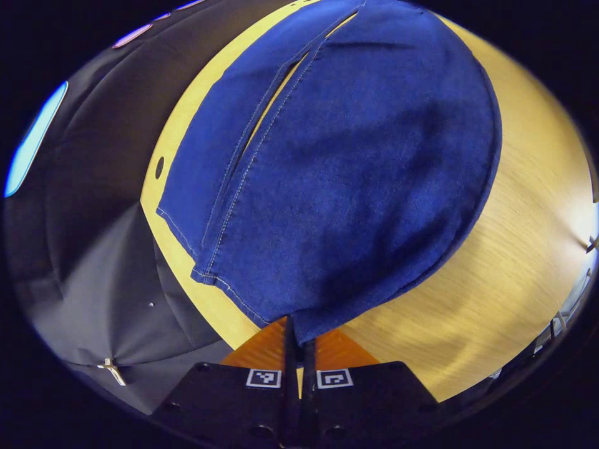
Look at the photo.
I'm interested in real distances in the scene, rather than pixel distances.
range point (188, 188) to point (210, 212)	6.8 cm
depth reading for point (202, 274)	18.8 cm
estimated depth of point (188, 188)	22.0 cm
